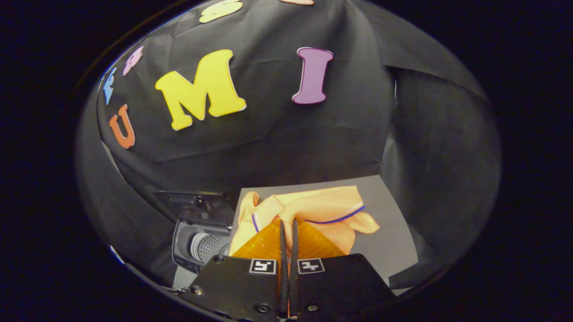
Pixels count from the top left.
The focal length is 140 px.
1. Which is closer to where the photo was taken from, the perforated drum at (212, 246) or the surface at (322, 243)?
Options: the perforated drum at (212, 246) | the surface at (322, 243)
the surface at (322, 243)
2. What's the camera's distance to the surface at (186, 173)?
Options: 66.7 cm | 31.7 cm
66.7 cm
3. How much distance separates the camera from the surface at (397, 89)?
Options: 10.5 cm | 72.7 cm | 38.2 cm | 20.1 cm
38.2 cm
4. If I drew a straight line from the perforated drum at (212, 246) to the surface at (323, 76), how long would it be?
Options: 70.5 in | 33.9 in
33.9 in
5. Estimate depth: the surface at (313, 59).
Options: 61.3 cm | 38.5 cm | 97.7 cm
38.5 cm
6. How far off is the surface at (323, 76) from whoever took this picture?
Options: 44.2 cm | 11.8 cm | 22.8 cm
44.2 cm
